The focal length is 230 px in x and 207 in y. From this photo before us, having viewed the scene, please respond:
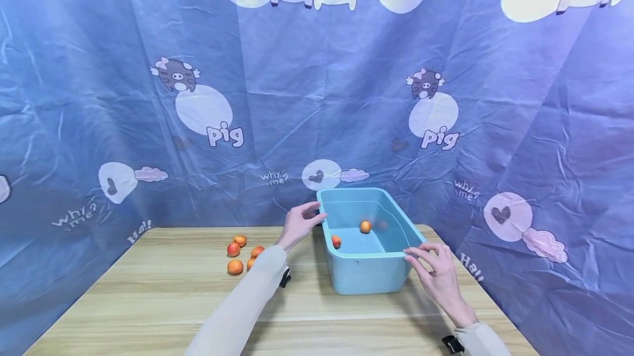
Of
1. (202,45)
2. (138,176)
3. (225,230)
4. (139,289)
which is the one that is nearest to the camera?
(202,45)

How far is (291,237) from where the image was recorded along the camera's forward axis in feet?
1.66

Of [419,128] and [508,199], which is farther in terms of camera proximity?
[419,128]

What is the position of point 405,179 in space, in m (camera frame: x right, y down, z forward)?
(0.303, 0.003, 0.743)

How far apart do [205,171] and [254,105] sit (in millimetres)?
272

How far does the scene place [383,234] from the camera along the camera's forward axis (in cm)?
80.7

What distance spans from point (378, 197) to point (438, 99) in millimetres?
351

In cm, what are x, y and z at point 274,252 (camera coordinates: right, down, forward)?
(-7.5, 16.8, 46.9)

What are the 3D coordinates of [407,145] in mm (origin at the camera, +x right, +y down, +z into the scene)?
(282, -110, 678)

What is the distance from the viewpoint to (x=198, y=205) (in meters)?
0.75

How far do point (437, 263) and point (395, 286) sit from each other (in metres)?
0.17

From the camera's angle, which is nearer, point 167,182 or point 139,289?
point 139,289

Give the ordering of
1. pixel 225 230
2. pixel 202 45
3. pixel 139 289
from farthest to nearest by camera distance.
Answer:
pixel 225 230 → pixel 139 289 → pixel 202 45

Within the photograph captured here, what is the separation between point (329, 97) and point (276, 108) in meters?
0.14

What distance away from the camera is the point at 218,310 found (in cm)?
38.0

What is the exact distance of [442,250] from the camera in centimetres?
46.3

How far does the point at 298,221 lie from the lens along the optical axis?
0.53m

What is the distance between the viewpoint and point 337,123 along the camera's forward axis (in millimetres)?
636

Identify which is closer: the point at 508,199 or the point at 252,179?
the point at 508,199

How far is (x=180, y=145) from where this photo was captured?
2.061ft

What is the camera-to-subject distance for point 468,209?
2.208 ft

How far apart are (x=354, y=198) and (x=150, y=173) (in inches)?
24.62

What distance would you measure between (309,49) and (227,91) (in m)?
0.23
